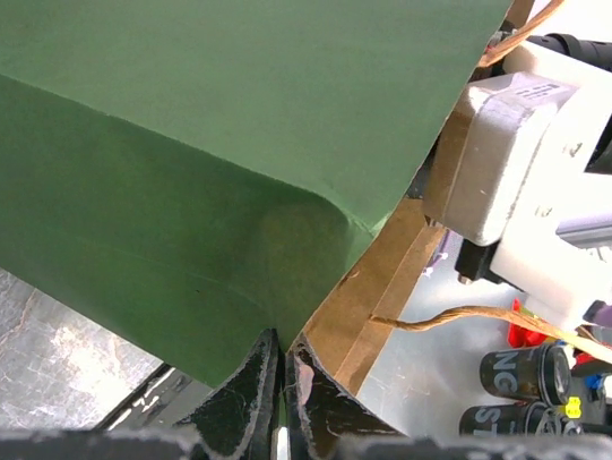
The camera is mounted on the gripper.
Looking through the camera, the green paper bag at pixel (164, 150) is about 5.1 in away.
Compared with the jaws, the green paper bag at pixel (164, 150) is off to the left.
